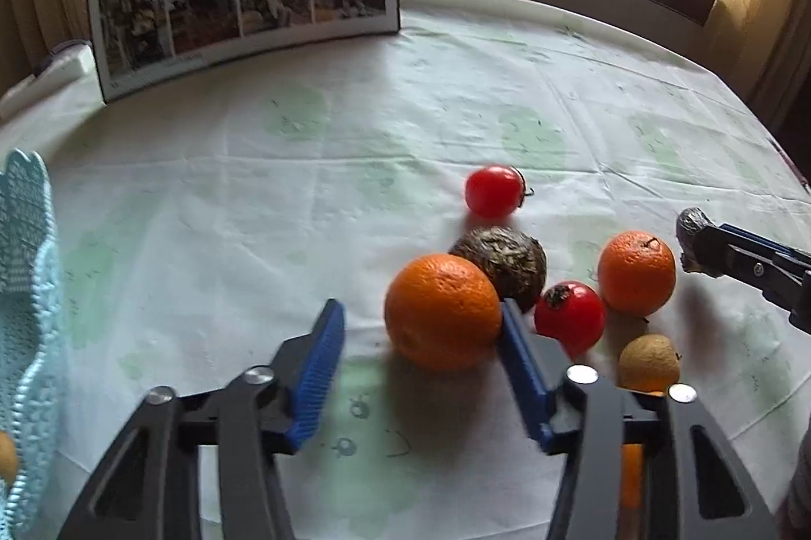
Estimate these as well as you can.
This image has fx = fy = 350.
Starting above the red tomato at pixel (569, 313), does the gripper need to move right in the image to reach the small orange fruit at pixel (442, 315)?
no
Which side of the small orange fruit at pixel (442, 315), right or left as the camera sees it, would you poke so that it slides closer to the red tomato at pixel (569, 313)?
left
